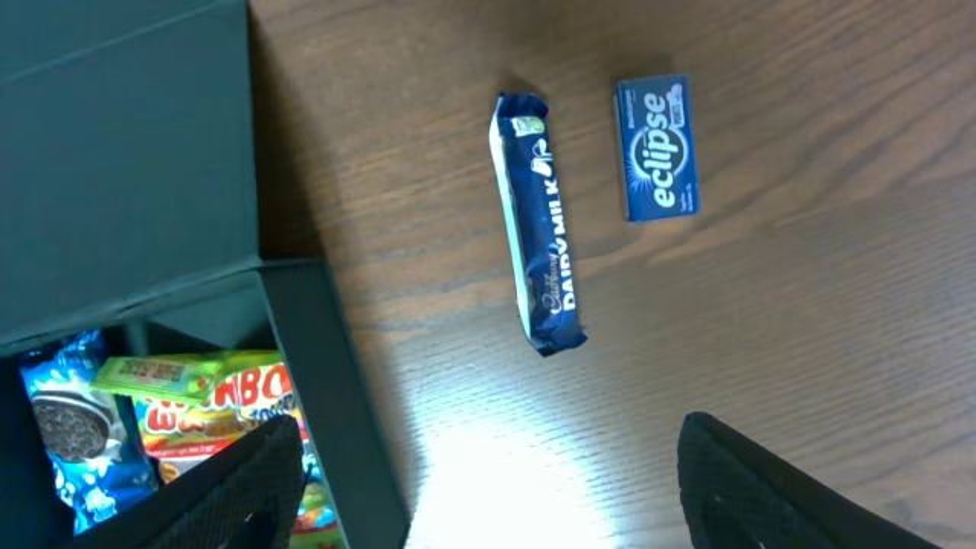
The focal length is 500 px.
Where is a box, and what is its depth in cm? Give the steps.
Position in the image: (651, 99)
Endpoints: (650, 78), (663, 217)
Span in pixels = √((663 - 650)² + (217 - 78)²) = 140 px
True span ≈ 7.5 cm
Depth = focal length × true span / span in pixels = 500 × 7.5 / 140 = 26.8 cm
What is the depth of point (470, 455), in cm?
31.0
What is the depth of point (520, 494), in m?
0.310
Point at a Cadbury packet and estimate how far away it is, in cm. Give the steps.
Position in the image: (516, 136)
Endpoints: (513, 93), (556, 352)
Span in pixels = √((556 - 513)² + (352 - 93)²) = 263 px
True span ≈ 14.5 cm
Depth = focal length × true span / span in pixels = 500 × 14.5 / 263 = 27.6 cm
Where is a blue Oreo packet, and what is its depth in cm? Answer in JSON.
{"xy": [102, 467], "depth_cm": 28.1}
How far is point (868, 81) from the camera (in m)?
0.280
